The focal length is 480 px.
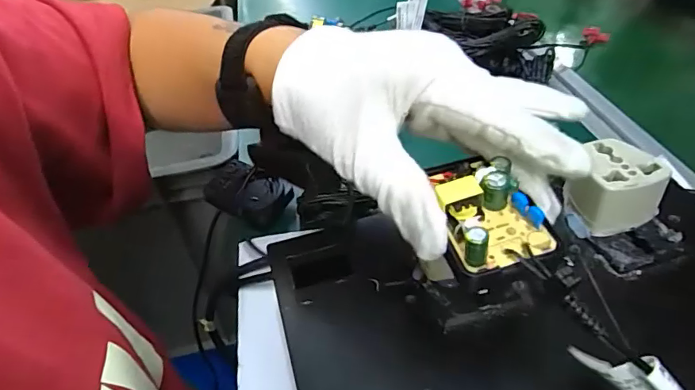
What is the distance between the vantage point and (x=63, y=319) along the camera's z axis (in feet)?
0.631

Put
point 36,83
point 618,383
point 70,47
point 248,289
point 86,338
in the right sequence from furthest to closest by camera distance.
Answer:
point 248,289 > point 70,47 > point 36,83 > point 86,338 > point 618,383

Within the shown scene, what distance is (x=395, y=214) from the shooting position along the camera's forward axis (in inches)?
7.52

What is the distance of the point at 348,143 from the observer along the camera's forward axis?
0.200 m

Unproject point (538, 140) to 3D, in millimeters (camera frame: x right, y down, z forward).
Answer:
(69, -20, 172)

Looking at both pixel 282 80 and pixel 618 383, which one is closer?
pixel 618 383

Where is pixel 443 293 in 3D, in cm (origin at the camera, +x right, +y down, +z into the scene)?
(4.4, 4.6, 22.1)

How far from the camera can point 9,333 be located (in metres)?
0.173

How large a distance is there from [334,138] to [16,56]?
0.163 meters

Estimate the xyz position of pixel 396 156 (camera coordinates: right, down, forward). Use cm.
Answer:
(2.0, -1.6, 19.5)

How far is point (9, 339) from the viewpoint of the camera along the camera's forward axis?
0.563 feet

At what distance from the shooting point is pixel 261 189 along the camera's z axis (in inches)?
13.93

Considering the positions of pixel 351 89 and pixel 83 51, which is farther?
pixel 83 51

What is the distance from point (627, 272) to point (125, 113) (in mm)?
284

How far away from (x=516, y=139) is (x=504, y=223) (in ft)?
0.107

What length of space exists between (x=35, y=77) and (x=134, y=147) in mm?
68

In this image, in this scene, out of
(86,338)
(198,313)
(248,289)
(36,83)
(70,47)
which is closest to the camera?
(86,338)

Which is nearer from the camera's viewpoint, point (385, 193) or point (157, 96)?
point (385, 193)

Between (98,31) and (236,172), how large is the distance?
0.424ft

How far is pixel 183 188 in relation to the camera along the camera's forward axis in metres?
0.445

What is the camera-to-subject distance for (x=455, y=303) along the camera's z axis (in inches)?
8.48

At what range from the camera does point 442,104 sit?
180mm

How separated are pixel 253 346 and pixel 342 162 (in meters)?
0.134
